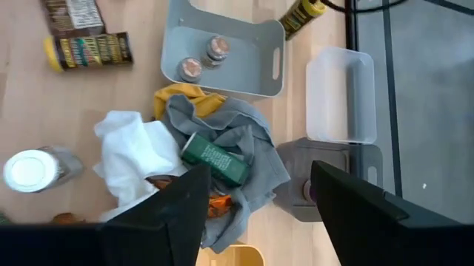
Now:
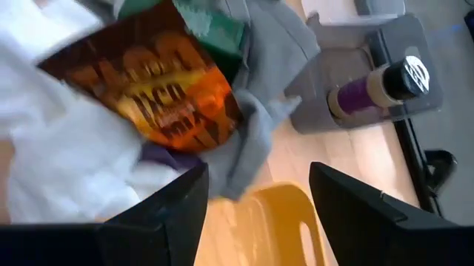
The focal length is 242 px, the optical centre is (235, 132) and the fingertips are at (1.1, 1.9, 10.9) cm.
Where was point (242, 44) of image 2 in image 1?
[243, 174]
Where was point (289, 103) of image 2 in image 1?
[268, 198]
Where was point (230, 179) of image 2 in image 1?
[218, 239]
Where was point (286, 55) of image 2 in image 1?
[269, 178]
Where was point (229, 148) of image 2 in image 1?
[222, 221]
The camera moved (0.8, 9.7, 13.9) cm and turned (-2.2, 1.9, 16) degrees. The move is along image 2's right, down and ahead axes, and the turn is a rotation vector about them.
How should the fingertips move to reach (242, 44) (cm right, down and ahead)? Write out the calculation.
In image 1: (243, 174)
Lens distortion: small
With the camera's turn undone = (243, 174) rotated by (2.2, -1.9, -16) degrees = (245, 162)
Shift in y = 162 - 44 = 118 px
Pixels from centre = 162 - 132 = 30 px
Depth = (focal length · move down - pixels from centre · move ahead) / shift = (242 · 9.7 - 30 · 13.9) / 118 = (2347.4 - 417) / 118 = 1930.4 / 118 = 16.4 cm
Right of the camera = (x - centre x) · depth / focal length = (242 - 235) · 16.4 / 242 = 0.5 cm
Down from the camera = (y - centre y) · depth / focal length = (44 - 132) · 16.4 / 242 = -6.0 cm
From the fingertips = (right, down, depth) - fingertips = (0.5, -6.0, 16.4) - (1.1, 1.9, 10.9) = (-0.6, -7.9, 5.5) cm
Between the fingers? no
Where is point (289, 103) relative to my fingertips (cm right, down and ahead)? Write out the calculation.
In image 1: (268, 198)
Lens distortion: small
With the camera's turn undone = (268, 198) rotated by (2.2, -1.9, -16) degrees = (275, 178)
Shift in y = 178 - 103 = 75 px
Pixels from centre = 178 - 132 = 46 px
Depth = (focal length · move down - pixels from centre · move ahead) / shift = (242 · 9.7 - 46 · 13.9) / 75 = (2347.4 - 639.4) / 75 = 1708 / 75 = 22.8 cm
Right of the camera = (x - centre x) · depth / focal length = (289 - 235) · 22.8 / 242 = 5.1 cm
Down from the camera = (y - centre y) · depth / focal length = (103 - 132) · 22.8 / 242 = -2.7 cm
From the fingertips = (right, down, depth) - fingertips = (5.1, -2.7, 22.8) - (1.1, 1.9, 10.9) = (4.0, -4.6, 11.9) cm
Between the fingers? no
